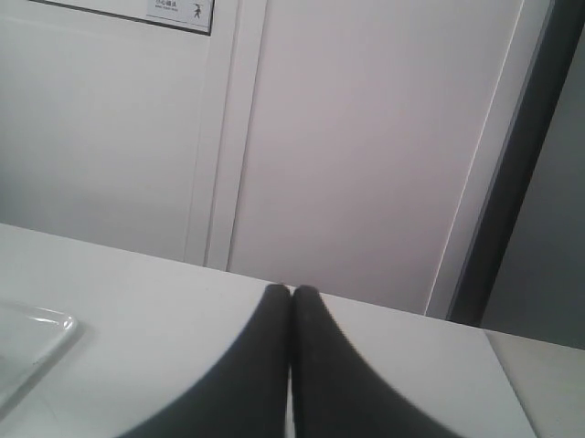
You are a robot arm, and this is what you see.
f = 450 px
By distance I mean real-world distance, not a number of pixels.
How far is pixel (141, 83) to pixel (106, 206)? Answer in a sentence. The segment joining pixel (141, 83) and pixel (106, 206) has a length of 35.1 cm.
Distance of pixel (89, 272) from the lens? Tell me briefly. The distance between the lens and pixel (89, 272) is 68.3 cm.
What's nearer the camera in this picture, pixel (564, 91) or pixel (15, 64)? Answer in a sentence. When pixel (564, 91) and pixel (15, 64) are compared by distance to the camera, the closer is pixel (564, 91).
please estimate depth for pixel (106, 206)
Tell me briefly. The distance from the camera to pixel (106, 206) is 124.0 cm.
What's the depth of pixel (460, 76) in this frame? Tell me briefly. The camera depth at pixel (460, 76) is 103.0 cm.
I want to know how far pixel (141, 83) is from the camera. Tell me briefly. Along the camera's viewing axis, pixel (141, 83) is 114.6 cm out.
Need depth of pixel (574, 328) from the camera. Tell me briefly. The camera sees pixel (574, 328) at a depth of 104.4 cm.
